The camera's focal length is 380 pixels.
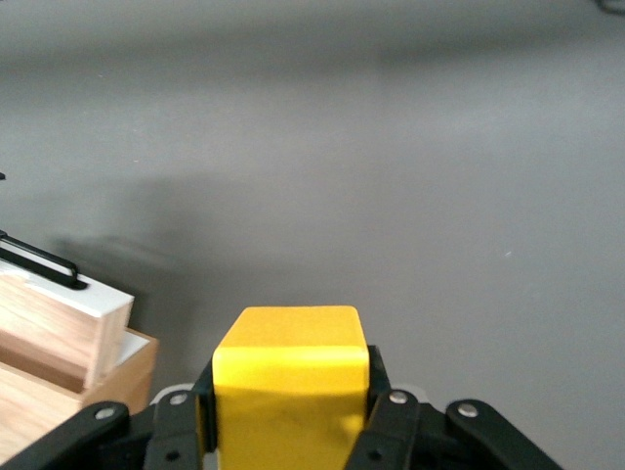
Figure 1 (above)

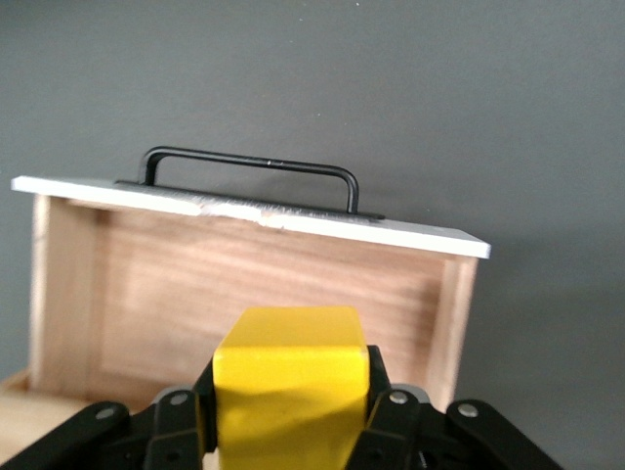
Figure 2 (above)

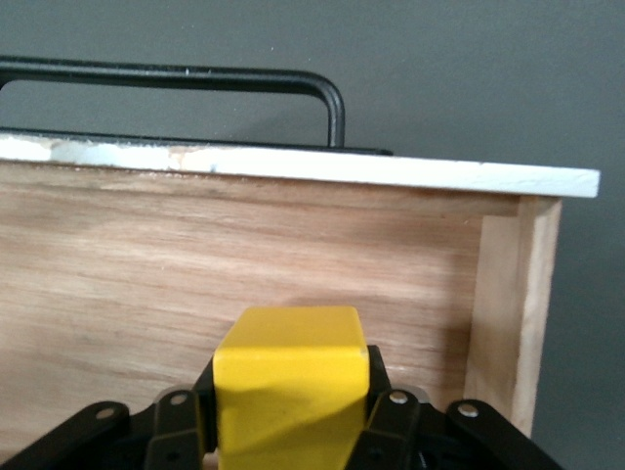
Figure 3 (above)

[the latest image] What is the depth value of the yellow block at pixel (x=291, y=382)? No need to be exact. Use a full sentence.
The estimated depth of the yellow block at pixel (x=291, y=382) from the camera is 12cm.

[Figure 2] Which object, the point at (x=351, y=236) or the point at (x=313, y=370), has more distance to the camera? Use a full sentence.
Between the point at (x=351, y=236) and the point at (x=313, y=370), the object deeper in the scene is the point at (x=351, y=236).

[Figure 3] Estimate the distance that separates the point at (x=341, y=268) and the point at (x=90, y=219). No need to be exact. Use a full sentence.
The vector from the point at (x=341, y=268) to the point at (x=90, y=219) has a length of 13cm.

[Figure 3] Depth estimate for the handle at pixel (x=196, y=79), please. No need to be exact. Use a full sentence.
The distance from the camera to the handle at pixel (x=196, y=79) comes out to 16cm.

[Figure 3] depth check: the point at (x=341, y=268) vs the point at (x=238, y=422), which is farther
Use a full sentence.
Out of the point at (x=341, y=268) and the point at (x=238, y=422), the one further from the camera is the point at (x=341, y=268).

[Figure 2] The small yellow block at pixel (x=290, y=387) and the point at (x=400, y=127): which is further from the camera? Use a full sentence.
Comparing the small yellow block at pixel (x=290, y=387) with the point at (x=400, y=127), the object at greater depth is the point at (x=400, y=127).

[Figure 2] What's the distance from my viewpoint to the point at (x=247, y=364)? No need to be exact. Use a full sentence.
The photo places the point at (x=247, y=364) at a depth of 12cm.

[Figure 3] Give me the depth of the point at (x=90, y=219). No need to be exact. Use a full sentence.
The point at (x=90, y=219) has a depth from the camera of 19cm.

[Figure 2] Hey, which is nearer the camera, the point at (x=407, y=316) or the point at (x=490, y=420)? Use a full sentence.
Of the point at (x=490, y=420) and the point at (x=407, y=316), the one nearer the lens is the point at (x=490, y=420).

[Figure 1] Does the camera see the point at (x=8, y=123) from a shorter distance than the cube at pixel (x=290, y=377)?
no

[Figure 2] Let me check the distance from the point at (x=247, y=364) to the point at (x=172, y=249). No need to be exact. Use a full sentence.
From the point at (x=247, y=364) to the point at (x=172, y=249) it is 23cm.

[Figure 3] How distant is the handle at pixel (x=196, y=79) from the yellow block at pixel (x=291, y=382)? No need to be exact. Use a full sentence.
The yellow block at pixel (x=291, y=382) and the handle at pixel (x=196, y=79) sit about 12cm from each other.

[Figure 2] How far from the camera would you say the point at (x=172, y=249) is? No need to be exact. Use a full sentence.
The estimated depth of the point at (x=172, y=249) from the camera is 32cm.

